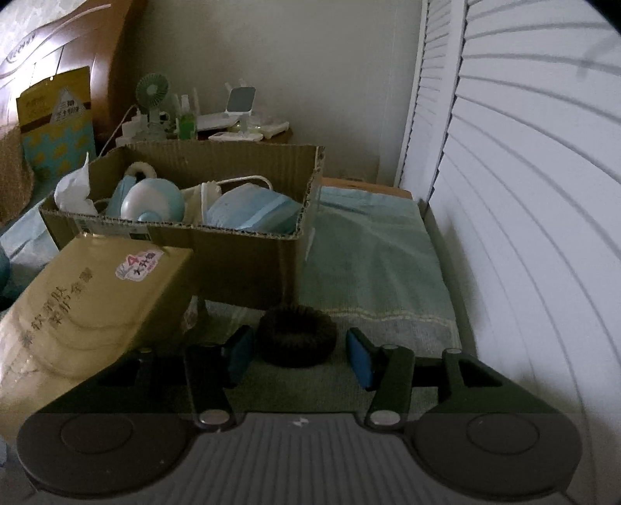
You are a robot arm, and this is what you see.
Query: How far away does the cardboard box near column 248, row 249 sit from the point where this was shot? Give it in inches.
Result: 5.9 inches.
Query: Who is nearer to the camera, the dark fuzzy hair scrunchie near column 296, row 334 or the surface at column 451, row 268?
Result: The dark fuzzy hair scrunchie near column 296, row 334.
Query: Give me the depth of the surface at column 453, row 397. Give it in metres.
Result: 0.060 metres.
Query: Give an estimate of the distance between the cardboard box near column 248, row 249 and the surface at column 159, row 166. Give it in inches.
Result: 7.7 inches.
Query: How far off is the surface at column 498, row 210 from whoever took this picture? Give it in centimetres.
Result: 17.4 centimetres.
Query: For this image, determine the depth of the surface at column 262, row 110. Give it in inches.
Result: 30.8 inches.
